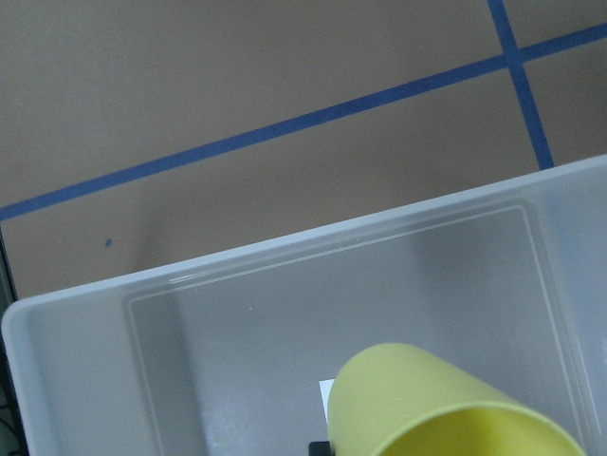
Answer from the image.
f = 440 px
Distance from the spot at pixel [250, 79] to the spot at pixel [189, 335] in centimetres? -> The spot at pixel [250, 79] lies at a distance from the spot at pixel [189, 335] of about 19.2 centimetres.
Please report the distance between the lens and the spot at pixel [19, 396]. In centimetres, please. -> In camera coordinates, the spot at pixel [19, 396] has a depth of 22.6 centimetres.
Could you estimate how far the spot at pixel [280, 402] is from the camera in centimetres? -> The spot at pixel [280, 402] appears at a camera distance of 31.6 centimetres.
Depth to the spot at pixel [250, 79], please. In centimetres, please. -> The range from the camera to the spot at pixel [250, 79] is 32.2 centimetres.
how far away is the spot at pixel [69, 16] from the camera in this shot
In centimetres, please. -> From where the picture was taken, the spot at pixel [69, 16] is about 33.5 centimetres away.
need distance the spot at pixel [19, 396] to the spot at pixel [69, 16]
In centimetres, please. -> The distance from the spot at pixel [19, 396] to the spot at pixel [69, 16] is 27.3 centimetres.
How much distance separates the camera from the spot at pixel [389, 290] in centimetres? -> The distance from the camera to the spot at pixel [389, 290] comes out to 31.0 centimetres.
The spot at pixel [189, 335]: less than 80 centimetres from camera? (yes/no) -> Yes.
